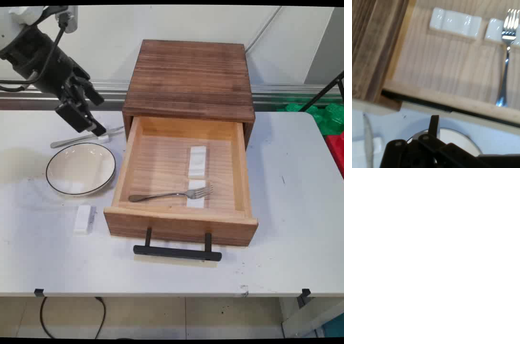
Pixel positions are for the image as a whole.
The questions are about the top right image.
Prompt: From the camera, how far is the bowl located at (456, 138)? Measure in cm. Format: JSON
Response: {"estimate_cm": 40.9}

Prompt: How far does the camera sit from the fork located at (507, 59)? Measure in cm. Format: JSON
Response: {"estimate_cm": 42.9}

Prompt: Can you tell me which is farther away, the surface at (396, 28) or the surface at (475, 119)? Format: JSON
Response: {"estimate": "surface at (475, 119)"}

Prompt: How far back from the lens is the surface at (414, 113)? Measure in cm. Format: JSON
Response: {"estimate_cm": 45.4}

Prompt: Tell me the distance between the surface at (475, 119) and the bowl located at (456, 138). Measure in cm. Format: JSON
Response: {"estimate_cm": 5.9}

